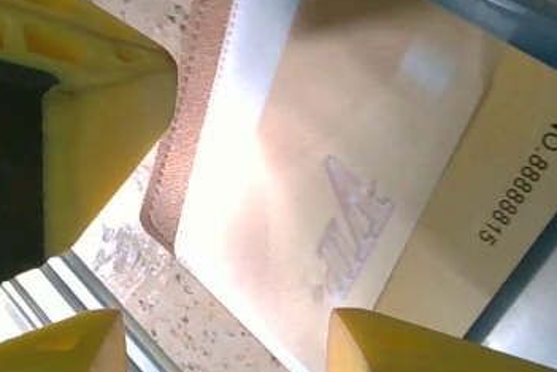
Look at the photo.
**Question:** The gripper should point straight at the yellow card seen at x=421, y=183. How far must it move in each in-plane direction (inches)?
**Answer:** About 1.3 inches to the right and 0.6 inches up.

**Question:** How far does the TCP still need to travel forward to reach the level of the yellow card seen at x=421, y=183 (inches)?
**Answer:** The yellow card seen at x=421, y=183 is 0.8 inches ahead.

